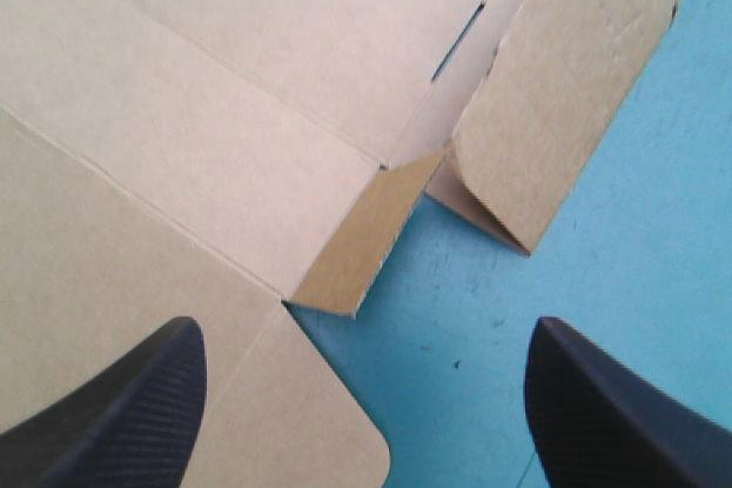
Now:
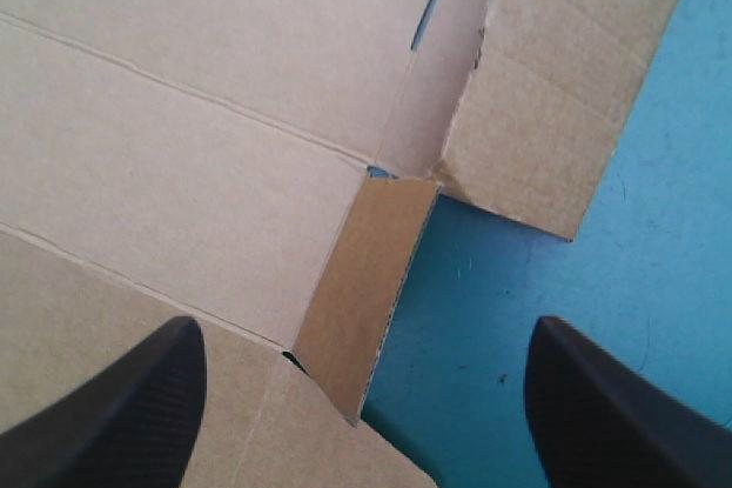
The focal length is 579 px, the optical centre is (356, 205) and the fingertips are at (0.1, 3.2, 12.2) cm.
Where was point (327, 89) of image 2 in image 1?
[360, 99]
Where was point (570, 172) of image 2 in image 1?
[537, 191]
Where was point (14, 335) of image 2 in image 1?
[46, 247]
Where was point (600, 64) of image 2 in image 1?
[571, 111]
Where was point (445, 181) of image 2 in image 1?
[450, 155]
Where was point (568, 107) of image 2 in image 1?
[544, 136]
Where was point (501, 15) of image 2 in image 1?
[511, 42]
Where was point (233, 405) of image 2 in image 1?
[227, 341]
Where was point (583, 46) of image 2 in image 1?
[561, 92]
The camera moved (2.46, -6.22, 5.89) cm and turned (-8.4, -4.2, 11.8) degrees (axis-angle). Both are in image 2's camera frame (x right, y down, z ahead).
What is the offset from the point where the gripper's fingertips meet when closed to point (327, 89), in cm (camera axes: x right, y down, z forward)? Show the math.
In image 1: (360, 99)
Lens distortion: small
Corrected for the turn = (360, 99) rotated by (8.4, 4.2, -11.8) degrees = (372, 6)
Shift in y = 6 − 89 = -83 px
Pixels from centre = 6 − 205 = -199 px
Depth = (focal length × move down − pixels from centre × move ahead) ÷ shift = (579 × (-6.22) − (-199) × 5.89) ÷ (-83) = (-3601.38 − (-1172.11)) ÷ (-83) = -2429.27 ÷ (-83) = 29.3 cm
Right of the camera = (x − centre x) × depth ÷ focal length = (327 − 356) × 29.3 ÷ 579 = -1.5 cm
Down from the camera = (y − centre y) × depth ÷ focal length = (89 − 205) × 29.3 ÷ 579 = -5.9 cm
Offset = (right, down, depth) − fingertips = (-1.5, -5.9, 29.3) − (0.1, 3.2, 12.2) = (-1.6, -9.1, 17.1) cm
Between the fingers? no
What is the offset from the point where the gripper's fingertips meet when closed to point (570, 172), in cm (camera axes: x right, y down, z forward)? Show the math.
In image 1: (537, 191)
Lens distortion: small
Corrected for the turn = (537, 191) rotated by (8.4, 4.2, -11.8) degrees = (573, 61)
Shift in y = 61 − 172 = -111 px
Pixels from centre = 61 − 205 = -144 px
Depth = (focal length × move down − pixels from centre × move ahead) ÷ shift = (579 × (-6.22) − (-144) × 5.89) ÷ (-111) = (-3601.38 − (-848.16)) ÷ (-111) = -2753.22 ÷ (-111) = 24.8 cm
Right of the camera = (x − centre x) × depth ÷ focal length = (570 − 356) × 24.8 ÷ 579 = 9.2 cm
Down from the camera = (y − centre y) × depth ÷ focal length = (172 − 205) × 24.8 ÷ 579 = -1.4 cm
Offset = (right, down, depth) − fingertips = (9.2, -1.4, 24.8) − (0.1, 3.2, 12.2) = (9.1, -4.6, 12.6) cm
Between the fingers? no
